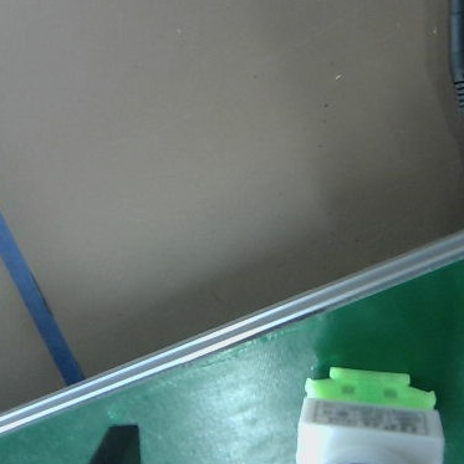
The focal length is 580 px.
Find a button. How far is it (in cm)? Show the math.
Position in the image: (370, 444)
Opposite edges: (297, 442), (444, 447)
Span in pixels = √((444 − 297)² + (447 − 442)²) = 147 px
Physical span ≈ 4.6 cm
Distance from the camera = focal length × physical span / span in pixels = 580 × 4.6 / 147 = 18.1 cm
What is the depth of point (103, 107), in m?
0.248
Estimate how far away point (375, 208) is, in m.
0.237
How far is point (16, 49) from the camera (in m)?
0.250
